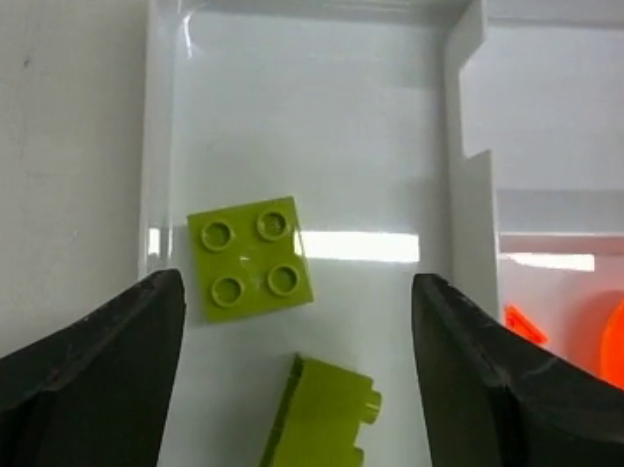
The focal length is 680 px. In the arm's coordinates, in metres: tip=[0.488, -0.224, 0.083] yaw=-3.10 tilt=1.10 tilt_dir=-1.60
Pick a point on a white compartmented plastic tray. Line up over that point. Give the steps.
White compartmented plastic tray: pixel (455, 107)
Where the gripper would land: (292, 302)
Error right in the image ≈ 0.053 m
Error up in the image ≈ 0.064 m
Image right, in the arm's axes = (cos(yaw), sin(yaw)) = (cos(-3.10), sin(-3.10)) = (-0.999, -0.042)
Image up, in the arm's axes = (-sin(yaw), cos(yaw)) = (0.042, -0.999)
Move = error right × image right + error up × image up = 0.053 × (-0.999, -0.042) + 0.064 × (0.042, -0.999) = (-0.050, -0.066) m
Goal = tip + move = (0.488, -0.224) + (-0.050, -0.066) = (0.438, -0.290) m
Distance to move = √((-0.050)² + (-0.066)²) = 0.083 m
Lined up before the move (within 0.02 m)? 0.083 ≥ 0.02, so no
